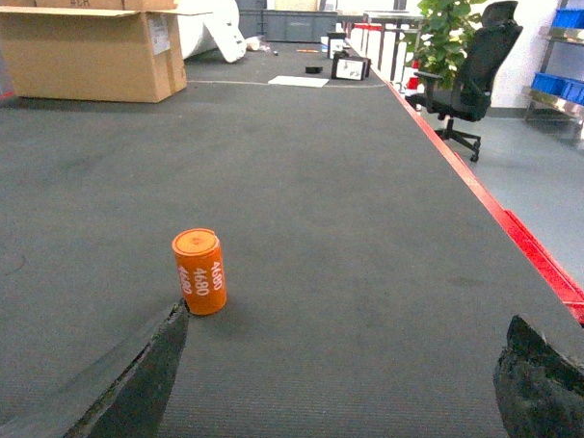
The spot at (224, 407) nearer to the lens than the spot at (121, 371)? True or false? False.
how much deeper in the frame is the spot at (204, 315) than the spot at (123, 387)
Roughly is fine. 33 centimeters.
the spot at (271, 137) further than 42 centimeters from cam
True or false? True.
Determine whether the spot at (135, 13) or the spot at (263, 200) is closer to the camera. The spot at (263, 200).
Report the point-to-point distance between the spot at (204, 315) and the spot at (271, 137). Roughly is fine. 60 centimeters.
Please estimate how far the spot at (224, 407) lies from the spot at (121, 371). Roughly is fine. 28 centimeters.
